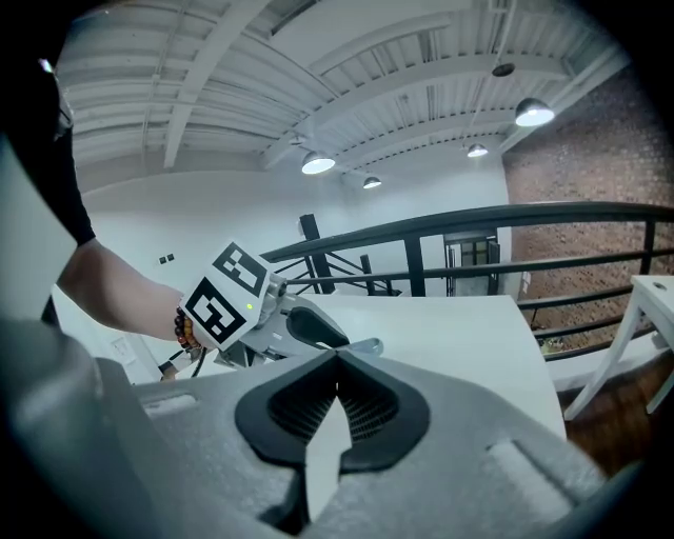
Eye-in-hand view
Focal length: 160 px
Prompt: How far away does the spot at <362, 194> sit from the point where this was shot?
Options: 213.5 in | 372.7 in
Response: 213.5 in

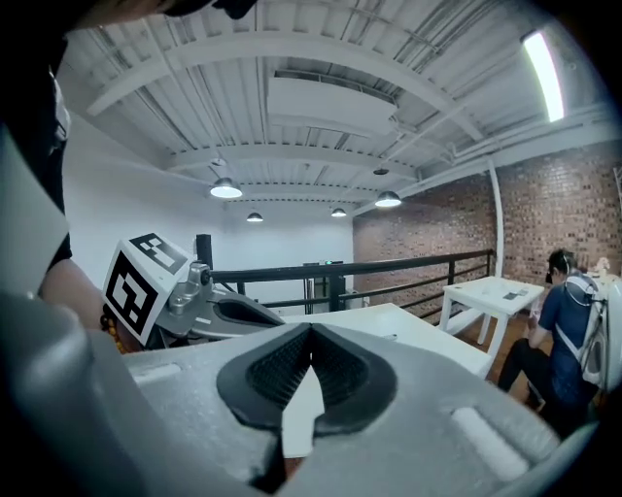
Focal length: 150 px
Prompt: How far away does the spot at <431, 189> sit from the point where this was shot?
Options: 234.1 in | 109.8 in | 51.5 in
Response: 109.8 in

